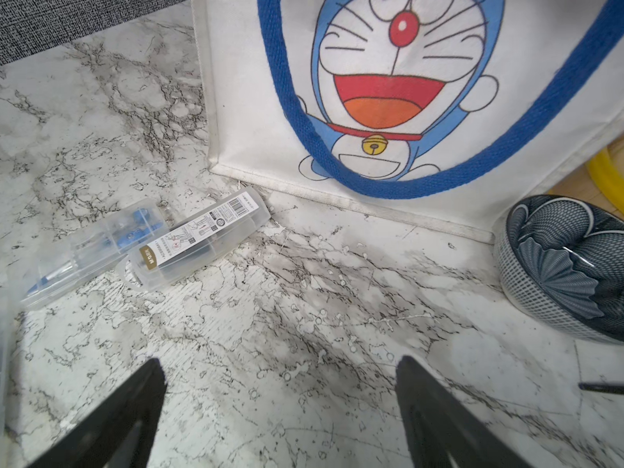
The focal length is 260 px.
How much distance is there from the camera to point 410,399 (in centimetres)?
9.3

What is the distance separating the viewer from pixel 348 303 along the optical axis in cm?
23.7

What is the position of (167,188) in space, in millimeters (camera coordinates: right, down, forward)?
(-161, -47, 271)

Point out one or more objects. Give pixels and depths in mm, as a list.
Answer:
- dark patterned bowl (583, 271): 260 mm

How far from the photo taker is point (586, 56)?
140 millimetres

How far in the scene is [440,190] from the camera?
0.202 metres

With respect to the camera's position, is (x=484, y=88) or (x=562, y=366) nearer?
(x=484, y=88)

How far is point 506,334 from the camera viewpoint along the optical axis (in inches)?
9.64

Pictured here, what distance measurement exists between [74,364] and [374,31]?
30.2cm

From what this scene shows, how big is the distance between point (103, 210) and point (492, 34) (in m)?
0.344

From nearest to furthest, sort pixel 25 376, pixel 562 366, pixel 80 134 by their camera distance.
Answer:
pixel 25 376 → pixel 562 366 → pixel 80 134

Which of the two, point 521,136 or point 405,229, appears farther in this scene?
point 405,229

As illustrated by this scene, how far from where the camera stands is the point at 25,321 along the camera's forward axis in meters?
0.186

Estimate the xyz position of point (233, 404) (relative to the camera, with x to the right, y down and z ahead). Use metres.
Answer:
(-0.057, 0.113, 0.184)

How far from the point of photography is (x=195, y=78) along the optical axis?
382 millimetres

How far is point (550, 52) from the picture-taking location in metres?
0.172

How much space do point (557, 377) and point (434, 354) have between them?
0.306 feet

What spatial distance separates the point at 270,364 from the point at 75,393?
0.460ft
